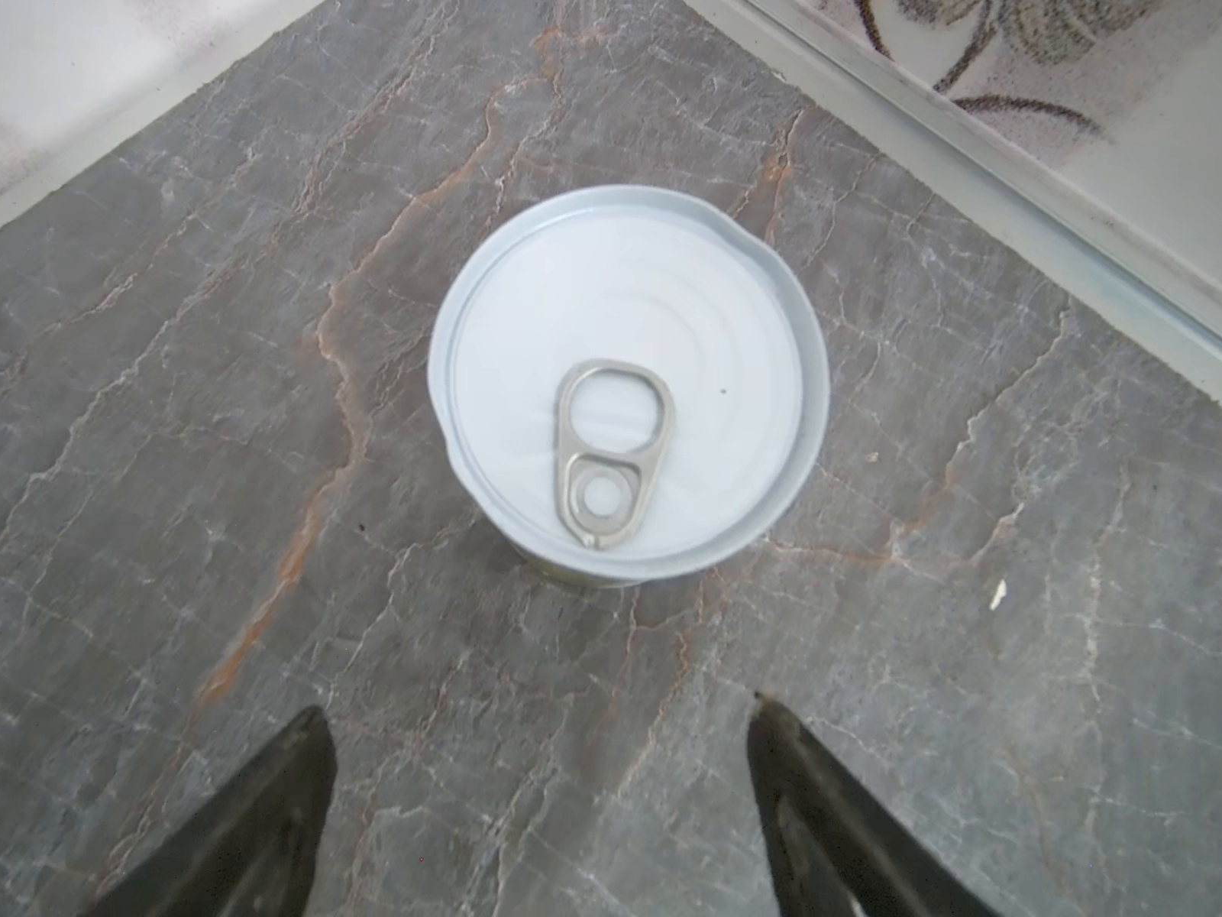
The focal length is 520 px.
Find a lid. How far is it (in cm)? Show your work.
Location: (622, 272)
Opposite edges: (575, 191), (686, 571)
Span in the image = sqrt((686 - 575)**2 + (571 - 191)**2) = 396 px
True span ~ 7.8 cm
Depth = focal length * true span / span in the image = 520 * 7.8 / 396 = 10.2 cm
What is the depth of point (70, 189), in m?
0.19
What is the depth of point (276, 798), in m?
0.08
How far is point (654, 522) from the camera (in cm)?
9.7
